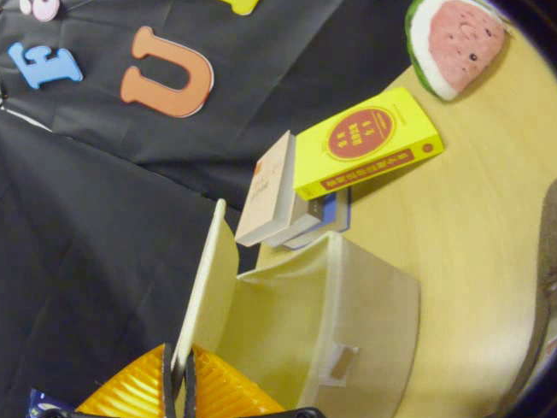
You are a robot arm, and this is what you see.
### I need to know: is the yellow book at <368, 142> over 100 cm from the camera?
Options: Yes | No
No

### The box at <327, 321> and the pale book at <267, 191>: which is further from the camera?
Options: the box | the pale book
the pale book

### distance from camera to the point at <226, 195>?
Options: 65 cm | 112 cm
112 cm

### Is the point at <32, 350> or is the point at <32, 126> the farther one from the camera?
Options: the point at <32, 126> | the point at <32, 350>
the point at <32, 126>

### What distance separates the yellow book at <368, 142> from the pale book at <267, 191>?
Options: 27 cm | 48 cm
27 cm

### Estimate the distance between the camera and the point at <238, 160>.
Options: 199 cm | 284 cm | 139 cm | 98 cm
98 cm

### What's the spatial distance between the point at <85, 39> and the box at <327, 321>?
Options: 111 cm | 240 cm
111 cm

